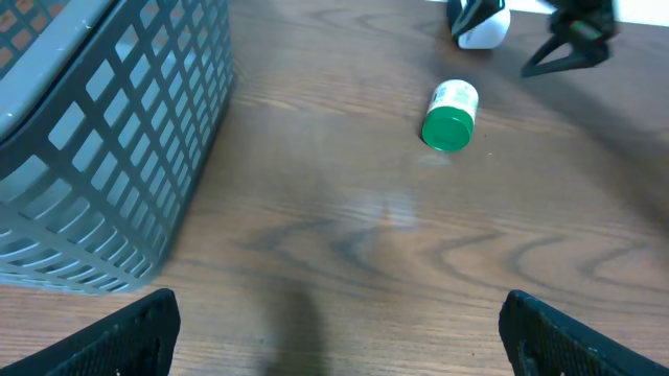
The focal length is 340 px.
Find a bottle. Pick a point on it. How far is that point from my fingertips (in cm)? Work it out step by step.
Where the fingertips would meet: pixel (334, 308), depth ≈ 9.5 cm
Bottle: pixel (452, 111), depth ≈ 45.0 cm
Ahead = object depth - fingertip depth = 45.0 - 9.5 = 35.5 cm
Right of the fingertips ≈ 15.3 cm
Down from the fingertips ≈ -13.6 cm
Straight-line distance = sqrt(ahead^2 + right^2 + down^2) = sqrt(35.5^2 + 15.3^2 + (-13.6)^2) = 41.0 cm
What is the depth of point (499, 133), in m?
0.53
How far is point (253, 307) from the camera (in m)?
0.36
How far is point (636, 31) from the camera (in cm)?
71.3
